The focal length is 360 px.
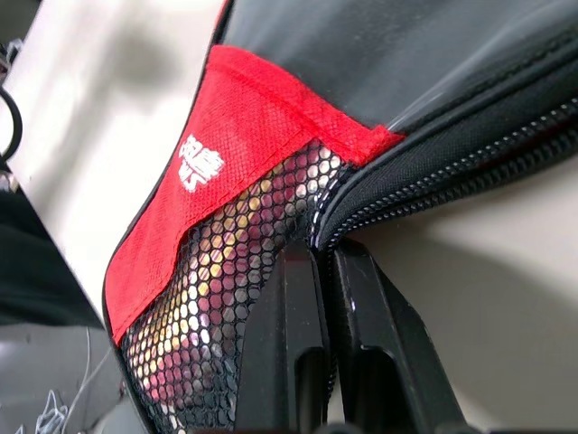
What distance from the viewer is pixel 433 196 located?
76 mm

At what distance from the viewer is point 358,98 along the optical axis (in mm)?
97

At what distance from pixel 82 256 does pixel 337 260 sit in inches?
8.29

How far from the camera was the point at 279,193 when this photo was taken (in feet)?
0.314

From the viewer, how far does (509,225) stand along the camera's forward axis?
82 mm

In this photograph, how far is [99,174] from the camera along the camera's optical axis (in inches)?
9.83

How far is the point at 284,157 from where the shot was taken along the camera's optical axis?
9.6 cm

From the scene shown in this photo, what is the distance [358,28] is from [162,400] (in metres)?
0.127

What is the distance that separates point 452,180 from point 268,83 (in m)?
0.060

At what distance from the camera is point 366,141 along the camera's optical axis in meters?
0.086

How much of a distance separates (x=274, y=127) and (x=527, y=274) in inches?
2.84

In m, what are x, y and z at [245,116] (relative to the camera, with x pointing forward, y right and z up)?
(0.107, -0.012, 0.030)

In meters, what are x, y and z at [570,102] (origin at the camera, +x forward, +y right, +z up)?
(0.061, 0.050, 0.020)

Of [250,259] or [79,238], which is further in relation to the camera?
[79,238]

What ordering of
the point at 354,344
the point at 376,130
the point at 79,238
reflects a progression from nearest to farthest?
the point at 354,344, the point at 376,130, the point at 79,238

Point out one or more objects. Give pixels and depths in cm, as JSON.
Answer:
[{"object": "table tennis paddle", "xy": [194, 339], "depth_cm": 10.5}]

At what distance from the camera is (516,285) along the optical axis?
80mm

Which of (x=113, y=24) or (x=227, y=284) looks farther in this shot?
(x=113, y=24)
